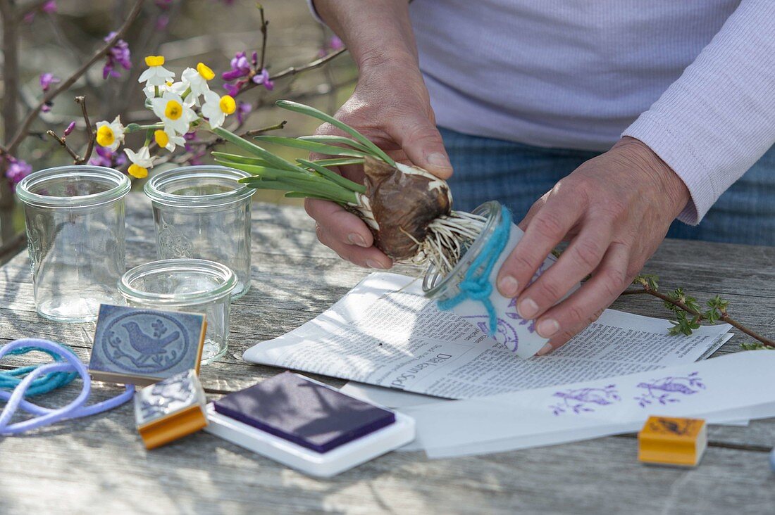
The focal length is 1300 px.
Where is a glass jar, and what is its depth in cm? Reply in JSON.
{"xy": [75, 238], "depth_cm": 94.0}
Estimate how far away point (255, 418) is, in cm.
77.7
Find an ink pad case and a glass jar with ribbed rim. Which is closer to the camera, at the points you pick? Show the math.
Ink pad case: pixel (308, 424), depth ≈ 76.8 cm
Glass jar with ribbed rim: pixel (481, 284), depth ≈ 85.1 cm
Compare the depths: 76.8 < 85.1
Answer: ink pad case
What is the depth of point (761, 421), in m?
0.796
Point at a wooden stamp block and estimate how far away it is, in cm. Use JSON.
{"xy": [145, 345], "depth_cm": 83.4}
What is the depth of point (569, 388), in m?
0.826
